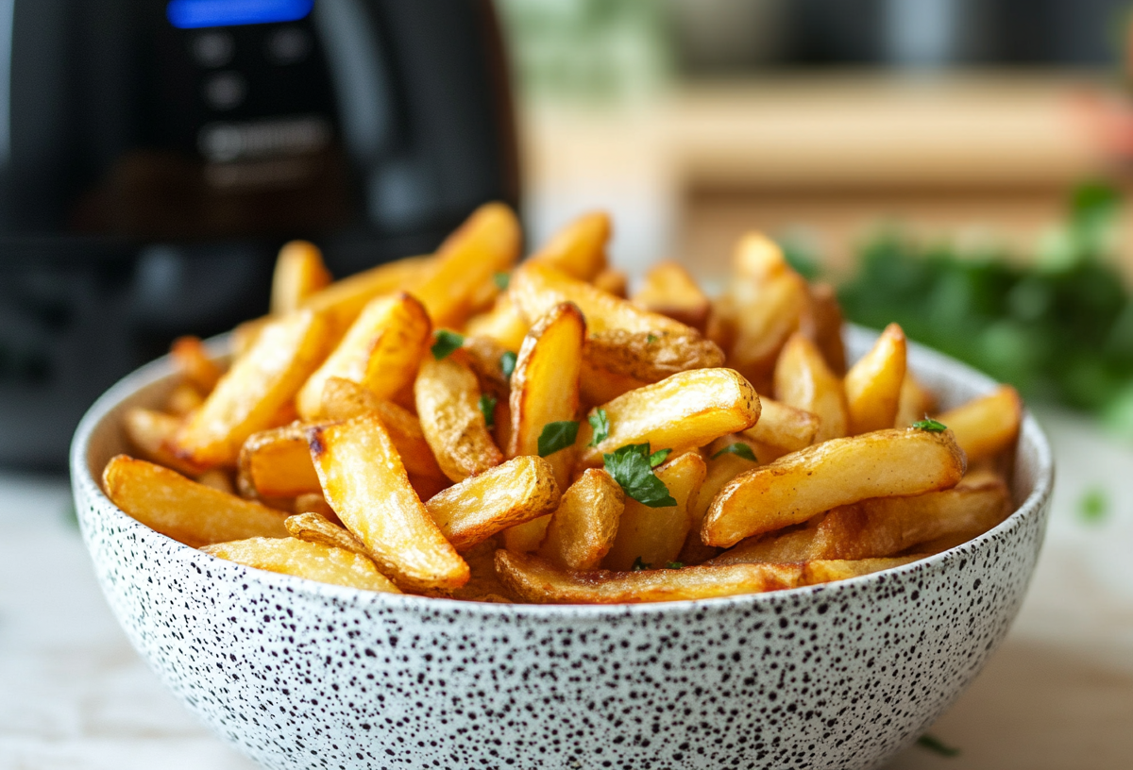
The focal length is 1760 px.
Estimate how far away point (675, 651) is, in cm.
32.2
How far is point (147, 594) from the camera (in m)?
0.358
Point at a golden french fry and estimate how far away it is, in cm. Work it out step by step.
Position in the image: (638, 582)
Endpoints: (502, 582), (799, 579)
Apparent size = sqrt((799 - 502)**2 + (582 - 579)**2) = 297 px
Physical size ~ 5.7 cm
Depth = focal length * physical size / apparent size = 1760 * 5.7 / 297 = 33.8 cm
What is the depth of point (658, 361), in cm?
38.8
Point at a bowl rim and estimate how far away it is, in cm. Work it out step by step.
Position in the image: (539, 610)
Endpoints: (77, 508), (1036, 514)
Apparent size = sqrt((1036 - 77)**2 + (514 - 508)**2) = 959 px
Physical size ~ 18.7 cm
Depth = focal length * physical size / apparent size = 1760 * 18.7 / 959 = 34.3 cm
